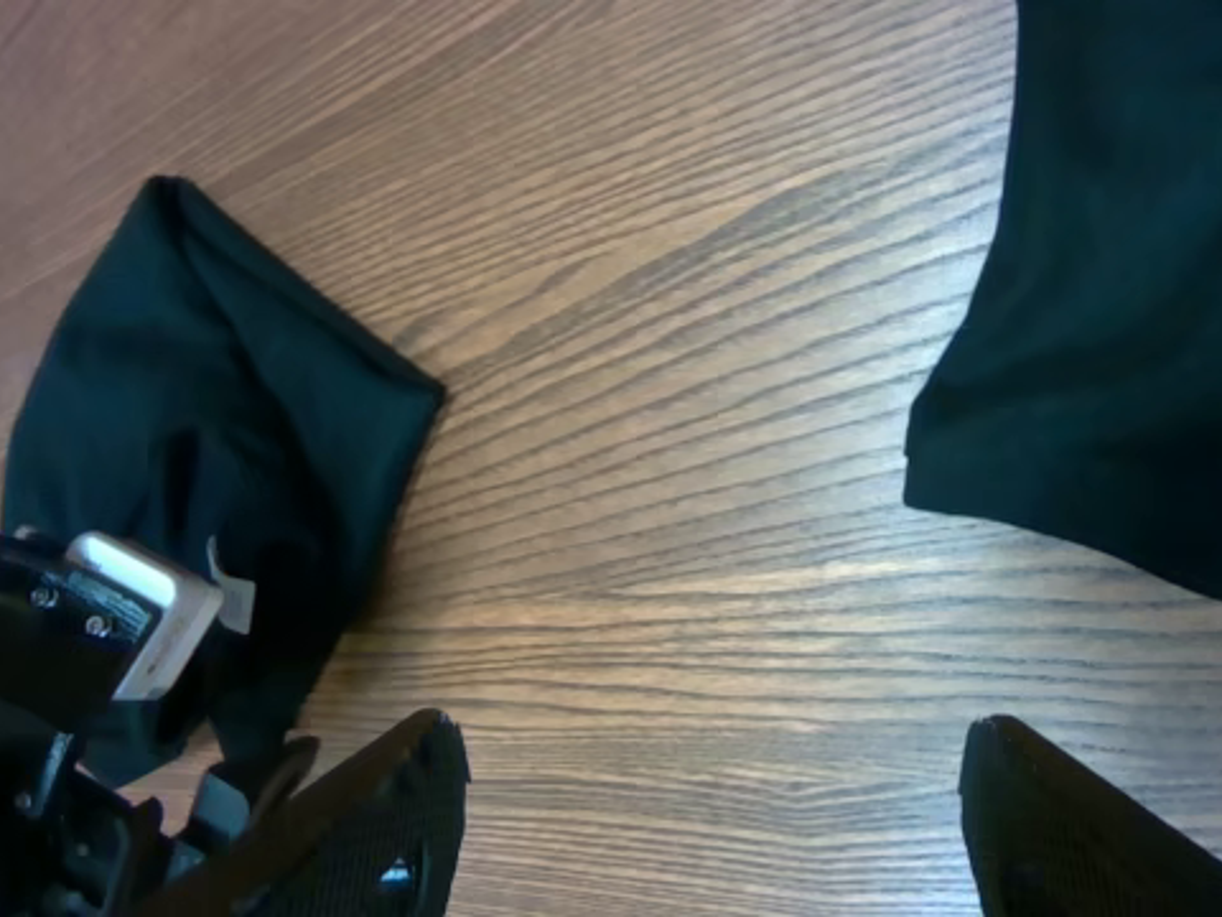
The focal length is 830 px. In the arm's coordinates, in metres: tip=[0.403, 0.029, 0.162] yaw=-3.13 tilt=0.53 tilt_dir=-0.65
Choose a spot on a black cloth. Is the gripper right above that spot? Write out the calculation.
Black cloth: at (227, 419)
Where the gripper would land: (949, 518)
Gap right in the picture ≈ -0.307 m
Gap up in the picture ≈ 0.021 m
Picture right, in the arm's axes = (cos(yaw), sin(yaw)) = (cos(-3.13), sin(-3.13)) = (-1.000, -0.012)
Picture up, in the arm's axes = (-sin(yaw), cos(yaw)) = (0.012, -1.000)
Move = gap right × picture right + gap up × picture up = -0.307 × (-1.000, -0.012) + 0.021 × (0.012, -1.000) = (0.307, -0.017) m
Goal = tip + move = (0.403, 0.029) + (0.307, -0.017) = (0.710, 0.012) m
Length of the move = √(0.307² + (-0.017)²) = 0.307 m
Lined up (within 0.02 m)? 0.307 ≥ 0.02, so no
